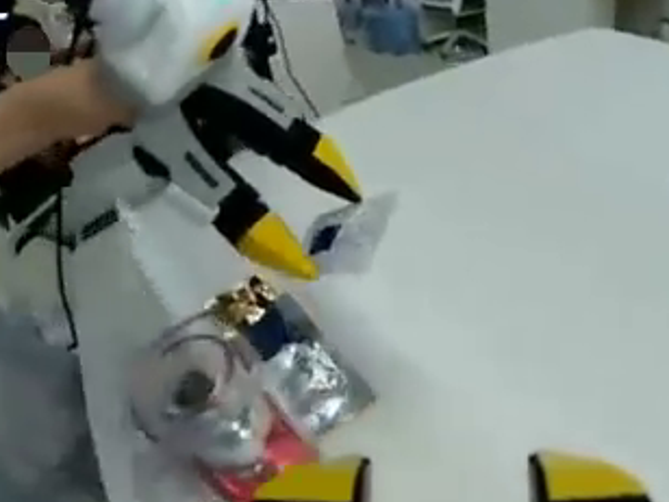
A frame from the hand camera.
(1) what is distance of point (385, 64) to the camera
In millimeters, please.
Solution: about 3126 mm
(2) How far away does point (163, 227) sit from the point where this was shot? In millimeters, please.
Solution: about 536 mm
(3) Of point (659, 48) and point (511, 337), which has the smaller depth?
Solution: point (511, 337)
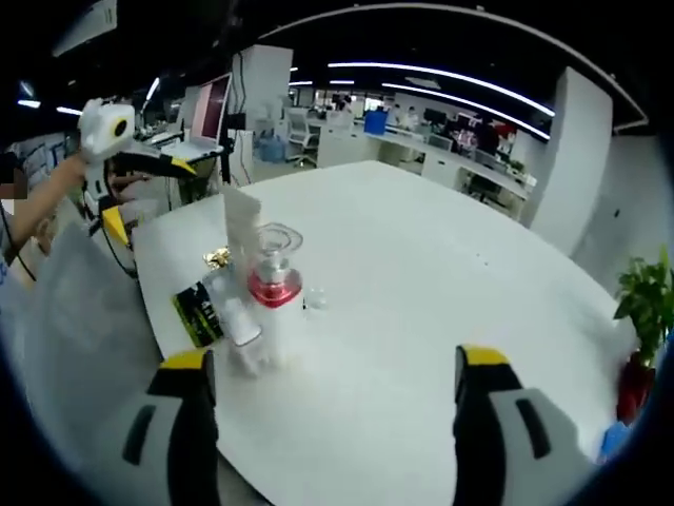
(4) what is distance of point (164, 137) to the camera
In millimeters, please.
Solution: about 954 mm
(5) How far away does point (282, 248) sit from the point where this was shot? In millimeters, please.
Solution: about 146 mm
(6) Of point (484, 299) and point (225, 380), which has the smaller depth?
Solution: point (225, 380)
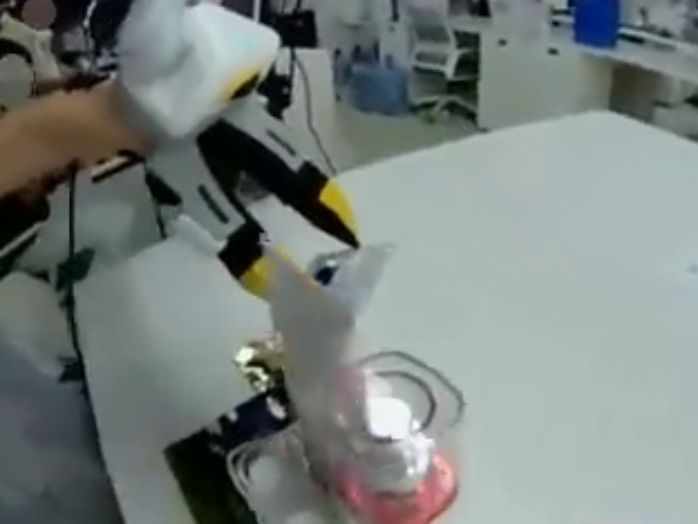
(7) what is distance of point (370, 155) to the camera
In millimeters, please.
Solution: about 2703 mm
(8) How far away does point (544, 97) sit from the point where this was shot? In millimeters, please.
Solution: about 2503 mm
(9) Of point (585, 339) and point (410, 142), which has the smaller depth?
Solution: point (585, 339)
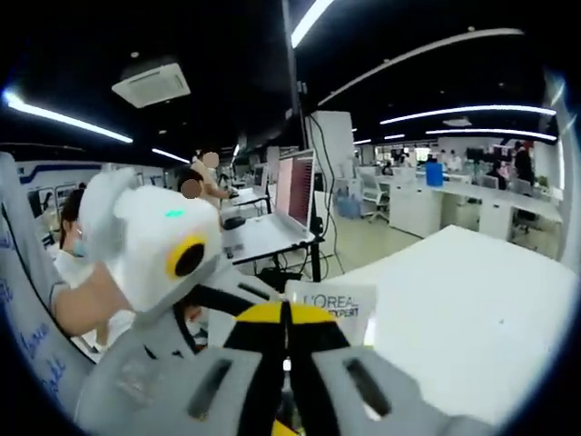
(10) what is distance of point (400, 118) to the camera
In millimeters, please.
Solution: about 3784 mm
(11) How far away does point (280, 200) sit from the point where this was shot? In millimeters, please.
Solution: about 735 mm
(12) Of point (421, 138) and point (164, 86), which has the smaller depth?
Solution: point (164, 86)
